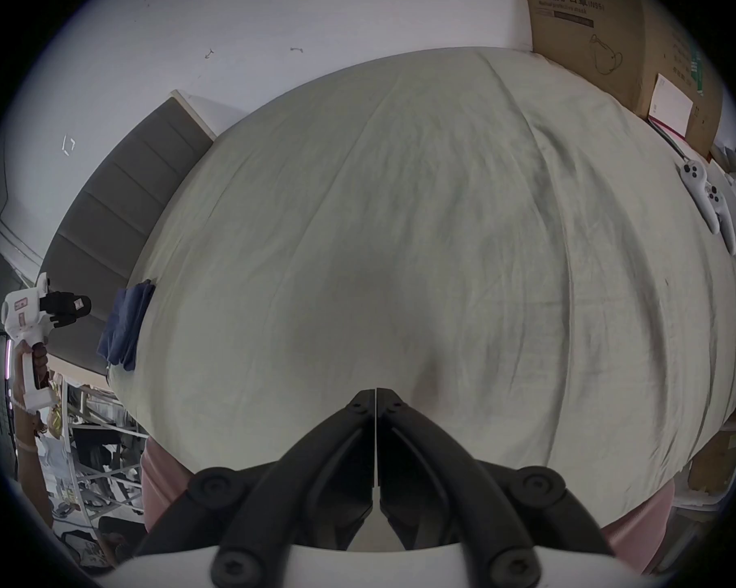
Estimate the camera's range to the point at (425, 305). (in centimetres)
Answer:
15.0 cm from the camera.
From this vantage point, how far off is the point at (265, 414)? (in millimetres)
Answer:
Roughly 155 mm from the viewpoint.
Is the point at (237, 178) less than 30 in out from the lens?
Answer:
yes
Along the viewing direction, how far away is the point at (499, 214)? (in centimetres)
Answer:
About 15.8 cm from the camera.
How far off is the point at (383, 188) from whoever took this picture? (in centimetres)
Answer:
Close to 20.9 cm.
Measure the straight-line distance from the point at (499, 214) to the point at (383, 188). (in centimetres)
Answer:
I get 11.0 cm.
